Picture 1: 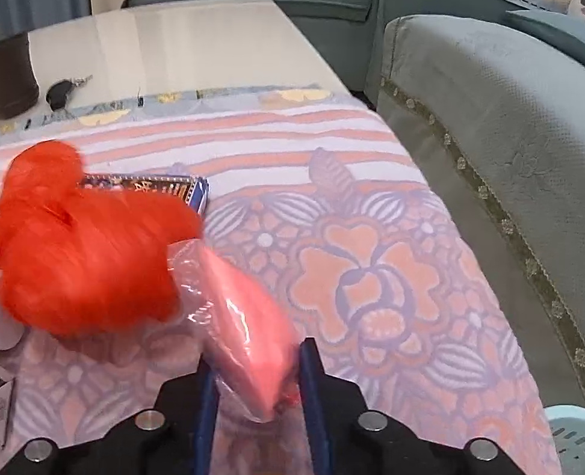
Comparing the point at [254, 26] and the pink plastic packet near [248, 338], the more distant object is the point at [254, 26].
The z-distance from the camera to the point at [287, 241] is 0.20 m.
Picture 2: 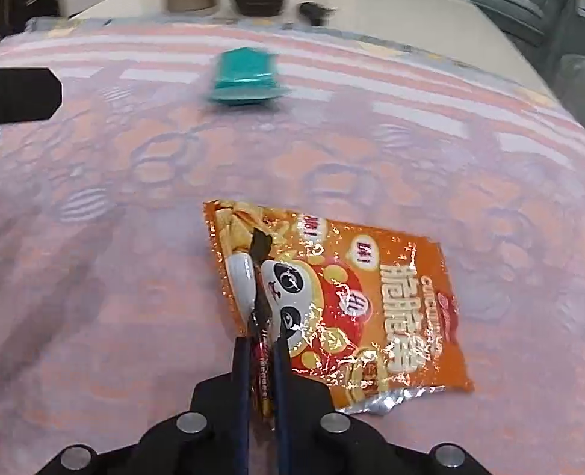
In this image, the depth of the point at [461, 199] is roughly 0.20 m.
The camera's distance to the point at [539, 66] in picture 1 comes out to 0.52 m.
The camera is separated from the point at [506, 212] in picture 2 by 0.20 m.
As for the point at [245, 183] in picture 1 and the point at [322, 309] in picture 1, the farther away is the point at [245, 183] in picture 1.
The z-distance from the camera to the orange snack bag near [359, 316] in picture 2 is 0.13 m.
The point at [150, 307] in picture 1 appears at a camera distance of 0.12 m.
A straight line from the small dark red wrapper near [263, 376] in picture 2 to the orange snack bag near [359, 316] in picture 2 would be 0.04 m long.
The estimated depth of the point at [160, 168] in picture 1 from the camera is 0.24 m.
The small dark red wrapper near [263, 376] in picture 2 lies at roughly 0.11 m from the camera.
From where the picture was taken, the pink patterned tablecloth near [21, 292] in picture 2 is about 0.14 m away.
